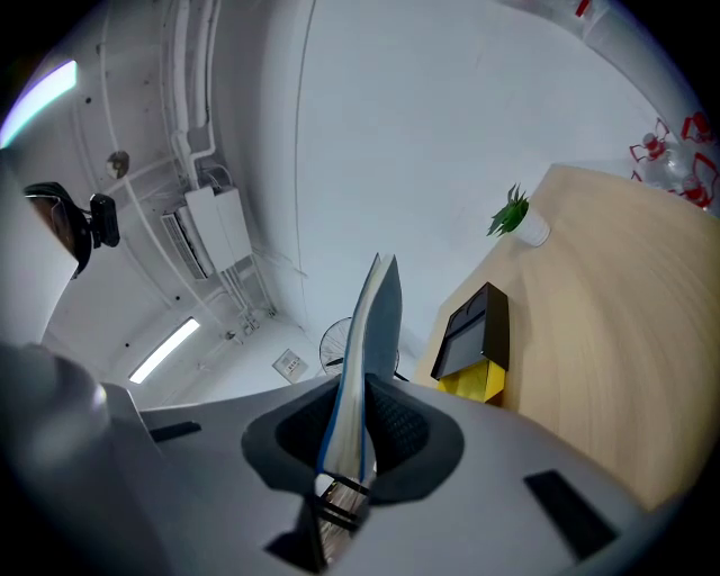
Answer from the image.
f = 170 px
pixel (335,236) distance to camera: 125.6 centimeters
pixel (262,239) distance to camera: 198.9 centimeters
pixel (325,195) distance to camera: 106.7 centimeters
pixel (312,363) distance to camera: 289.1 centimeters
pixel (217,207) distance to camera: 124.0 centimeters
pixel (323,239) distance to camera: 134.5 centimeters
